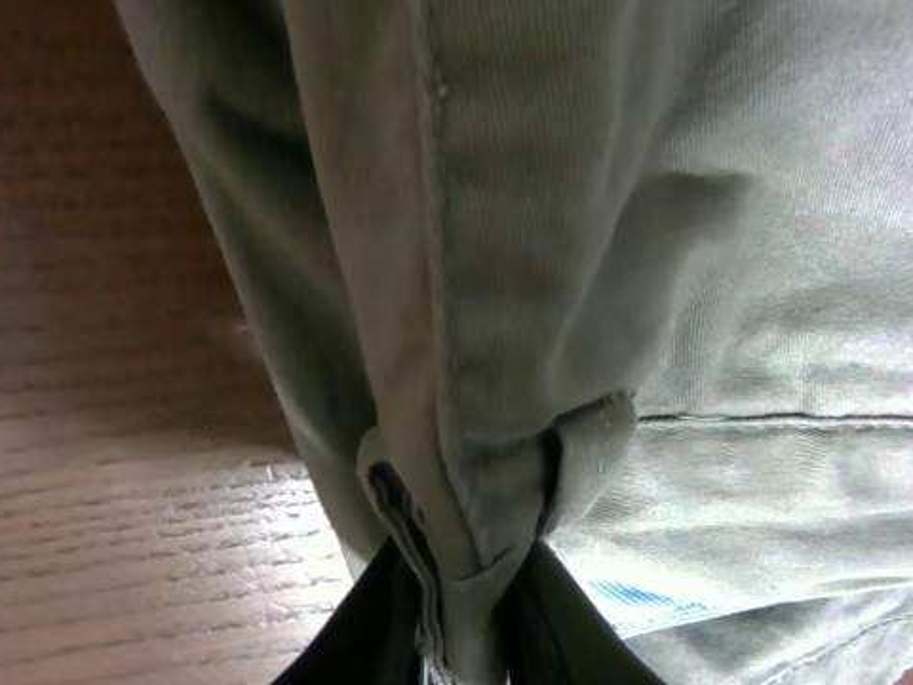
From fingertips to the fabric at (643, 240), what's the distance in m? Digits only.
Answer:
0.056
